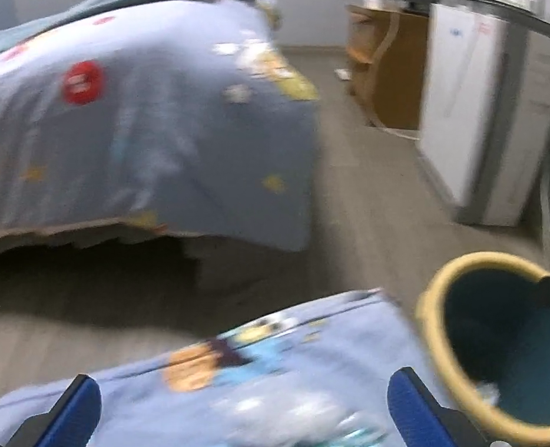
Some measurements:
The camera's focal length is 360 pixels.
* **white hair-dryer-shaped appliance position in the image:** not in frame
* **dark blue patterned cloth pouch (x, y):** can't see any dark blue patterned cloth pouch
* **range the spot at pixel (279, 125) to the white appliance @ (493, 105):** 56.5 cm
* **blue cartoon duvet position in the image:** (80, 122)
